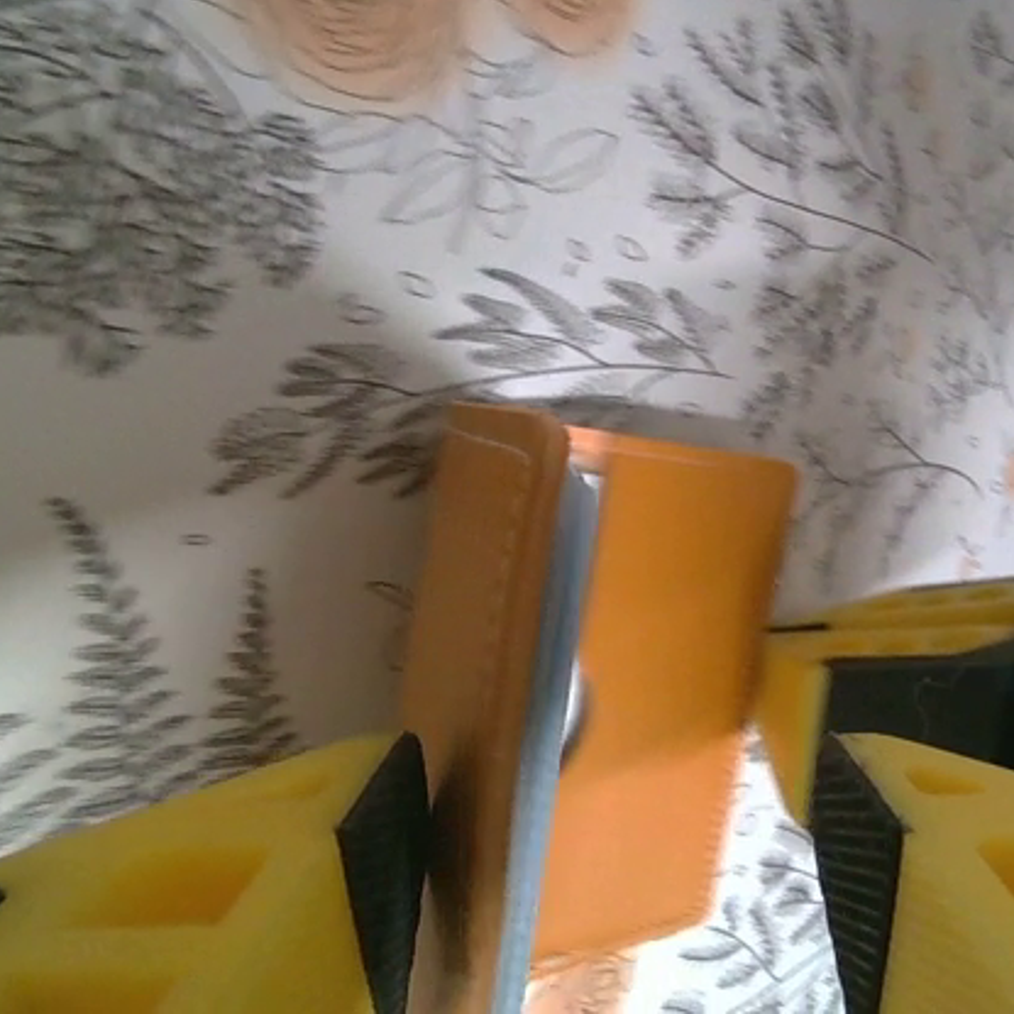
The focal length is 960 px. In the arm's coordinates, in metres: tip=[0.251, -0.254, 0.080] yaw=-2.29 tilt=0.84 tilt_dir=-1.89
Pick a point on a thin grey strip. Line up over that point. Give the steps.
Thin grey strip: at (553, 697)
Going straight down, the gripper lands at: (296, 618)
Gap right in the picture ≈ -0.001 m
Gap up in the picture ≈ 0.006 m, after correcting for the viewing angle (in raw pixels, the point is below the landing spot)
Picture right, in the arm's axes = (cos(yaw), sin(yaw)) = (cos(-2.29), sin(-2.29)) = (-0.659, -0.752)
Picture up, in the arm's axes = (-sin(yaw), cos(yaw)) = (0.752, -0.659)
Move = gap right × picture right + gap up × picture up = -0.001 × (-0.659, -0.752) + 0.006 × (0.752, -0.659) = (0.005, -0.003) m
Target = tip + move = (0.251, -0.254) + (0.005, -0.003) = (0.256, -0.257) m
Distance to move = √(0.005² + (-0.003)²) = 0.006 m
Lined up before the move (within 0.02 m)? 0.006 < 0.02, so yes
